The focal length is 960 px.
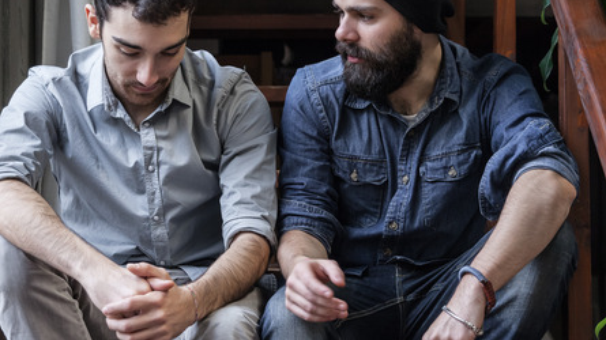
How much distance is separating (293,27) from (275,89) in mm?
454

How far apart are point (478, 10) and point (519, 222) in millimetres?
1508

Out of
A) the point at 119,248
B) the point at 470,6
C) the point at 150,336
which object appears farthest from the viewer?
the point at 470,6

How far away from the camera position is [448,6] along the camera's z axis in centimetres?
190

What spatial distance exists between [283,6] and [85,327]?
1.51m

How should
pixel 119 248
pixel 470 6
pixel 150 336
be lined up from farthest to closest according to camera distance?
pixel 470 6 > pixel 119 248 > pixel 150 336

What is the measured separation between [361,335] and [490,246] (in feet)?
0.98

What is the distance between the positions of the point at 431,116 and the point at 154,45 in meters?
0.53

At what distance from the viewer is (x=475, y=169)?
5.82ft

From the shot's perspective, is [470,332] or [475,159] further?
[475,159]

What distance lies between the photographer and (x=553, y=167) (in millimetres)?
1608

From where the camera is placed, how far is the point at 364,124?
1.83m

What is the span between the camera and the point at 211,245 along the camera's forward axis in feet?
5.91

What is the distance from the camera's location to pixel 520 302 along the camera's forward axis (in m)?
1.57

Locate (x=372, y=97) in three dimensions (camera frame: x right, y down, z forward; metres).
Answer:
(0.13, -0.14, 1.80)

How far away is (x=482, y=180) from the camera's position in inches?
67.2

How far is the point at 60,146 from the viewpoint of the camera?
1766 millimetres

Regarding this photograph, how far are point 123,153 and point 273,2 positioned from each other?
1240 mm

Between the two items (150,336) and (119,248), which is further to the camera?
(119,248)

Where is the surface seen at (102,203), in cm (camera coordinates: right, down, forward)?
(-37, 6, 175)

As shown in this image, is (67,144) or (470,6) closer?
(67,144)

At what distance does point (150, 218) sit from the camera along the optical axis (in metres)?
1.73

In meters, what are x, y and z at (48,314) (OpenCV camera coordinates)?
(-0.40, 0.23, 1.52)
